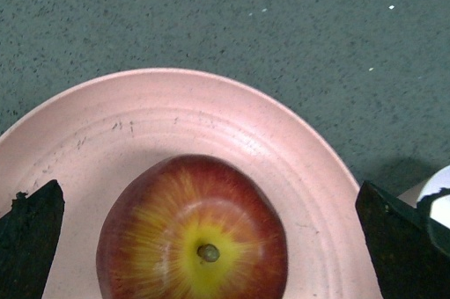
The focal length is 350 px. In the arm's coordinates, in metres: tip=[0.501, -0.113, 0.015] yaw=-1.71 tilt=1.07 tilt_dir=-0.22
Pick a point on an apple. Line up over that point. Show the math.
Apple: at (192, 247)
Going straight down, the gripper lands at: (188, 220)
Offset right in the image ≈ 0.002 m
Offset up in the image ≈ -0.009 m
Image right, in the arm's axes = (cos(yaw), sin(yaw)) = (cos(-1.71), sin(-1.71)) = (-0.139, -0.990)
Image up, in the arm's axes = (-sin(yaw), cos(yaw)) = (0.990, -0.139)
Move = offset right × image right + offset up × image up = 0.002 × (-0.139, -0.990) + (-0.009) × (0.990, -0.139) = (-0.009, -0.001) m
Goal = tip + move = (0.501, -0.113) + (-0.009, -0.001) = (0.492, -0.114) m
Distance to move = √((-0.009)² + (-0.001)²) = 0.009 m
Lined up already (within 0.02 m)? 0.009 < 0.02, so yes
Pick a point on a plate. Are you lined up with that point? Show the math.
Plate: at (92, 137)
Going straight down, the gripper lands at: (188, 220)
Offset right in the image ≈ -0.043 m
Offset up in the image ≈ 0.060 m
Image right, in the arm's axes = (cos(yaw), sin(yaw)) = (cos(-1.71), sin(-1.71)) = (-0.139, -0.990)
Image up, in the arm's axes = (-sin(yaw), cos(yaw)) = (0.990, -0.139)
Move = offset right × image right + offset up × image up = -0.043 × (-0.139, -0.990) + 0.060 × (0.990, -0.139) = (0.065, 0.034) m
Goal = tip + move = (0.501, -0.113) + (0.065, 0.034) = (0.566, -0.079) m
Distance to move = √(0.065² + 0.034²) = 0.073 m
Lined up (within 0.02 m)? 0.073 ≥ 0.02, so no
